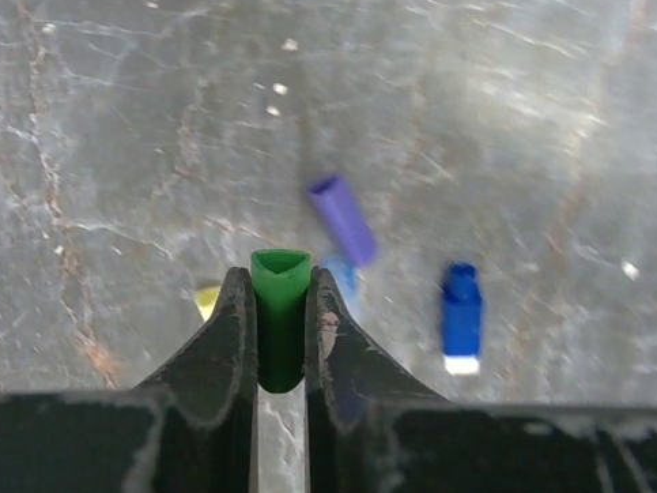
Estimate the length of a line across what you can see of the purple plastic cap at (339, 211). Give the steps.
True size ≈ 3.1 cm
Edges: (324, 180), (365, 263)
Apparent size = √((365 - 324)² + (263 - 180)²) = 93 px
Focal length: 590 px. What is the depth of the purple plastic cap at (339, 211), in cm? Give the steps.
Distance from the camera = focal length · true size / apparent size = 590 · 3.1 / 93 = 19.7 cm
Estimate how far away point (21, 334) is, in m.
0.234
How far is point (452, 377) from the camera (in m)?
0.226
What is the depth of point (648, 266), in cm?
19.6
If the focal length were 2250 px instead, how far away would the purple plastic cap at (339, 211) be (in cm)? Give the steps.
Distance from the camera = focal length · true size / apparent size = 2250 · 3.1 / 93 = 75.0 cm
